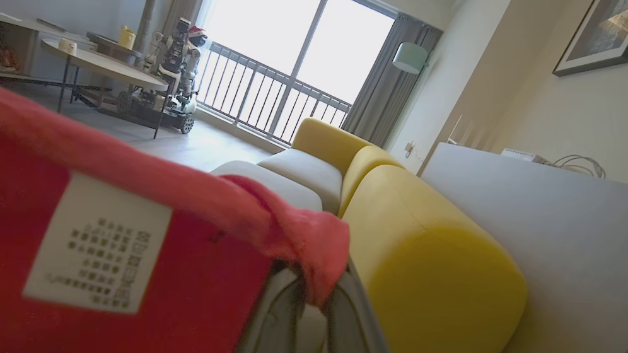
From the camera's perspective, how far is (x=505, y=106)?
1.589 metres

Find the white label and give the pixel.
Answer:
(98, 243)

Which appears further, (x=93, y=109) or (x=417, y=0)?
(x=417, y=0)

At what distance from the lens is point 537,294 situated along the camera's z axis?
22.70 inches

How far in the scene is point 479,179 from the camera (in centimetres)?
102.7

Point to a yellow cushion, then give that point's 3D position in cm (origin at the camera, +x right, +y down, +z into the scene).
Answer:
[428,262], at (20.8, 15.6, 56.9)

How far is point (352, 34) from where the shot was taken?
3236 mm

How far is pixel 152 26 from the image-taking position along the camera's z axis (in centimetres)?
276.6

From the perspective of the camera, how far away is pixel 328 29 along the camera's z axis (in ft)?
10.690

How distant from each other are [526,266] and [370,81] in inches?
108.67

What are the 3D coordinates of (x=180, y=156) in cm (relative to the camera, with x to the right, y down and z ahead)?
(-96.5, -14.8, 221.7)

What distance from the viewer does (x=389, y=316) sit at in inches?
23.35

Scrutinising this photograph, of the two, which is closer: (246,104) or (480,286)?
(480,286)

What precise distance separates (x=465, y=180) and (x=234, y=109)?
112.60 inches

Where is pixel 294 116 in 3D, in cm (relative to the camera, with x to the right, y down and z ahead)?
(-21.7, -66.0, 342.5)

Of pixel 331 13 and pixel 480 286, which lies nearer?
pixel 480 286

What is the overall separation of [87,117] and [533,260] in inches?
102.67

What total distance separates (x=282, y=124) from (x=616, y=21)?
2786 mm

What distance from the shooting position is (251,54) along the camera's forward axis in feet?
11.069
